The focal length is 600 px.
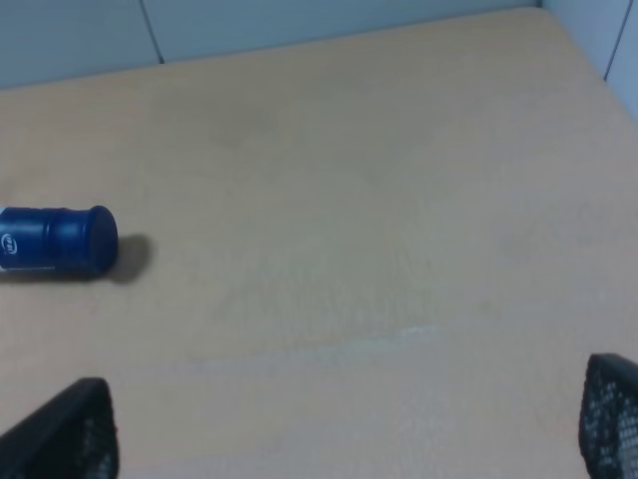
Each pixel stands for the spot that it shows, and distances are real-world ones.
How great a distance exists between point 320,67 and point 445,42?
0.135 meters

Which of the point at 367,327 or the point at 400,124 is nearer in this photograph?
the point at 367,327

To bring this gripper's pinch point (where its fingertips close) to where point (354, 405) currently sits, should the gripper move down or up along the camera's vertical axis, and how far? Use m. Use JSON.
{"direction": "down", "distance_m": 0.070}

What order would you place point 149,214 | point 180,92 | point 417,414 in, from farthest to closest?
point 180,92 → point 149,214 → point 417,414

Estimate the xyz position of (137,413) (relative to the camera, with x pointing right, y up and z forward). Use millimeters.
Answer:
(-114, -108, 385)

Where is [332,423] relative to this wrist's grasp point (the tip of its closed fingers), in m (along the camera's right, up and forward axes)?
(0.005, -0.079, 0.247)

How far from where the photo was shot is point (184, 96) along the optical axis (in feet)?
2.039

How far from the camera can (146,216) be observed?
507 mm

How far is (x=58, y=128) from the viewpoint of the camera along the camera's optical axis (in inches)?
23.72

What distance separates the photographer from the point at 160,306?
0.440 meters

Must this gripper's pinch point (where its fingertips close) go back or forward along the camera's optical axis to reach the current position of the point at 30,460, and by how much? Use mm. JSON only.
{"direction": "back", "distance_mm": 30}

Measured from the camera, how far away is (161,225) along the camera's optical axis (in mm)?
498

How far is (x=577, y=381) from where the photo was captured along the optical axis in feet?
1.206

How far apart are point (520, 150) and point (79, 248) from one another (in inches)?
14.32

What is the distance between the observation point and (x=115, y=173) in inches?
21.57

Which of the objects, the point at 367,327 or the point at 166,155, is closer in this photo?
the point at 367,327

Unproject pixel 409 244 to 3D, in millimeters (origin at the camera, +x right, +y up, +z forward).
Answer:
(70, -1, 456)

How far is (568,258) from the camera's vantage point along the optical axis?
431mm

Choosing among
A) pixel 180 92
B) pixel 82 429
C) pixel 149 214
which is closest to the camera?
pixel 82 429

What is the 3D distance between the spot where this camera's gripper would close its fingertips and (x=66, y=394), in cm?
5.1

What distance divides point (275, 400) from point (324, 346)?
49mm

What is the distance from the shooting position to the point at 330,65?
635 mm

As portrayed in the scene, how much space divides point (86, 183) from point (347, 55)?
11.77 inches

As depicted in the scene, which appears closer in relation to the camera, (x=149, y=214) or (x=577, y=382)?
(x=577, y=382)

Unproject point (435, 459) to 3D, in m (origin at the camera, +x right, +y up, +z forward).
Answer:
(0.067, -0.123, 0.345)

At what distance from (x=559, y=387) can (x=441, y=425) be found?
0.076 metres

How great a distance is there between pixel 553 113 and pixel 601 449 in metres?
0.487
